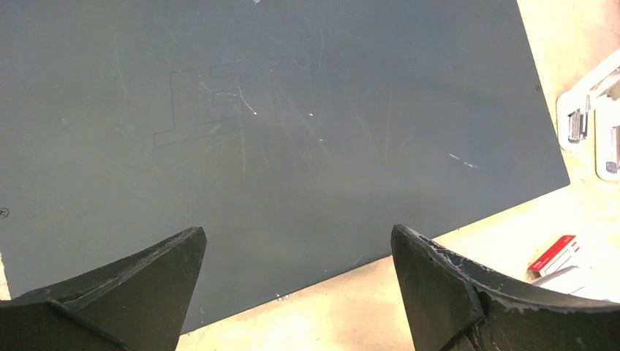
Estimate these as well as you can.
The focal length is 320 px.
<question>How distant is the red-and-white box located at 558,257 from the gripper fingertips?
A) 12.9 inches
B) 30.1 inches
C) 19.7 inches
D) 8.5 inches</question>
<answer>A</answer>
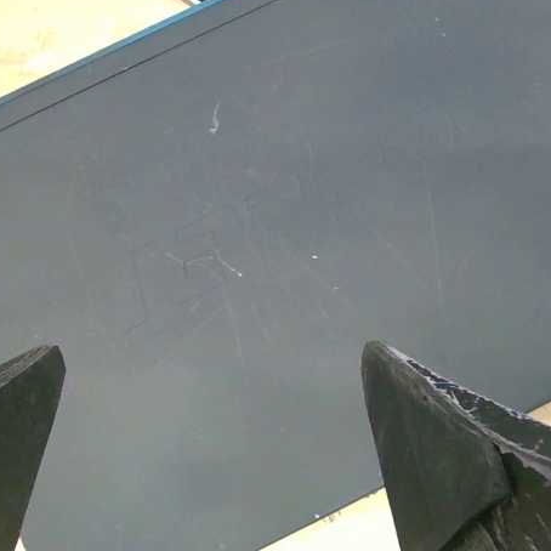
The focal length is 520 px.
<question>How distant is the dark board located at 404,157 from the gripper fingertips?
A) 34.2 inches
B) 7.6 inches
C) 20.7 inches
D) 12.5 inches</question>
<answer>B</answer>
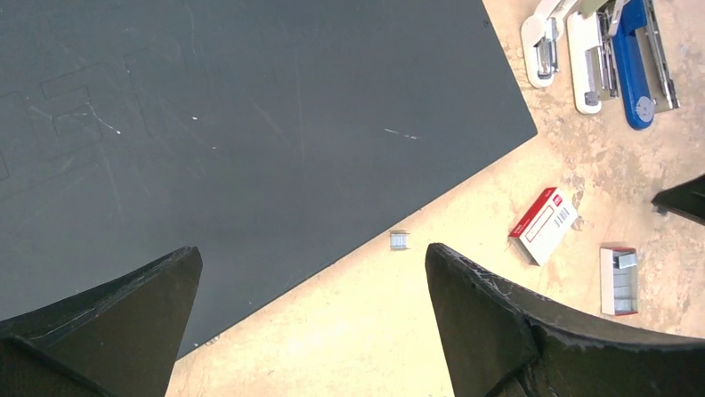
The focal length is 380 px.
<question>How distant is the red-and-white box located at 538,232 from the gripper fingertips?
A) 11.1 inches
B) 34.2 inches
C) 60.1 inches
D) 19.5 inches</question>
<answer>A</answer>
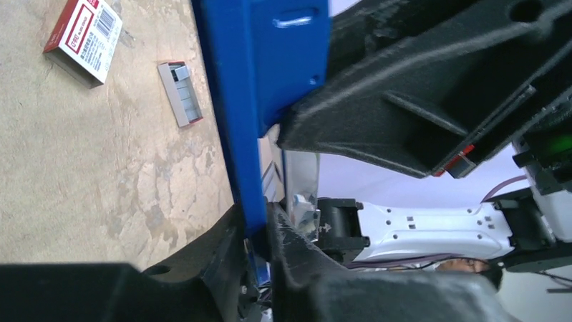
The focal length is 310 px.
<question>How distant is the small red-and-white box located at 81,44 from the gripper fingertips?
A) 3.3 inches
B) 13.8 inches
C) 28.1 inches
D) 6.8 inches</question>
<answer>D</answer>
